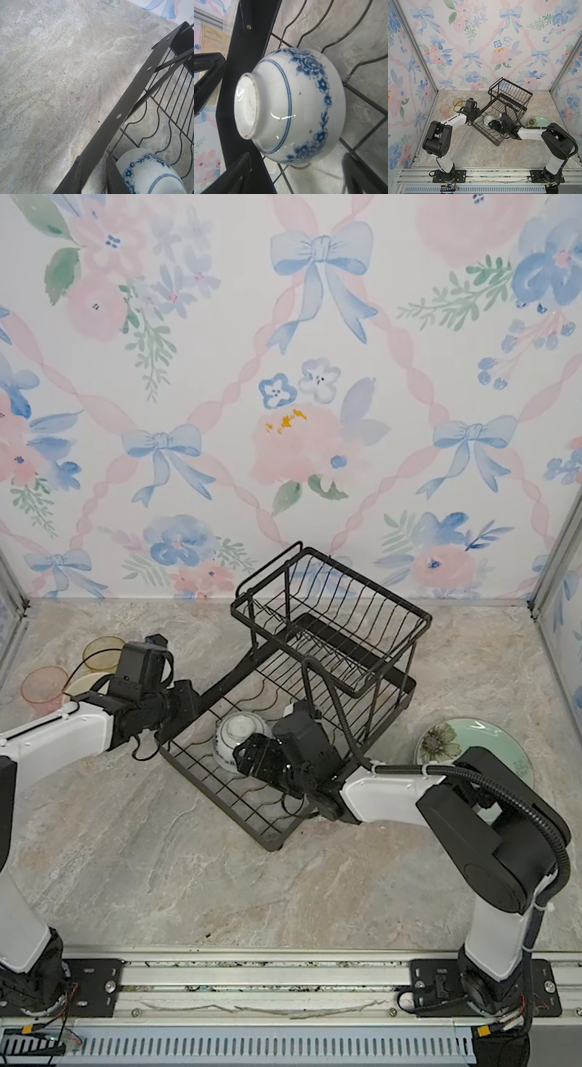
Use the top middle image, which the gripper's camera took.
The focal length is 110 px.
Query: As seen in the photo, which lies farther from the camera: the blue-and-white patterned bowl near (x=297, y=104) or the surface at (x=361, y=115)?
Result: The surface at (x=361, y=115).
Query: As seen in the photo, which lies farther from the camera: the surface at (x=332, y=44) or the surface at (x=360, y=74)?
Result: The surface at (x=332, y=44).
Query: As seen in the photo, which lies farther from the camera: the surface at (x=292, y=114) or the surface at (x=367, y=152)?
Result: The surface at (x=367, y=152).
Query: As seen in the photo, which lies farther from the camera: the surface at (x=195, y=51) or the surface at (x=354, y=178)?
Result: The surface at (x=195, y=51).
Query: Estimate the real-world distance between the blue-and-white patterned bowl near (x=297, y=104) and the surface at (x=292, y=114).
Result: 0.007 meters.
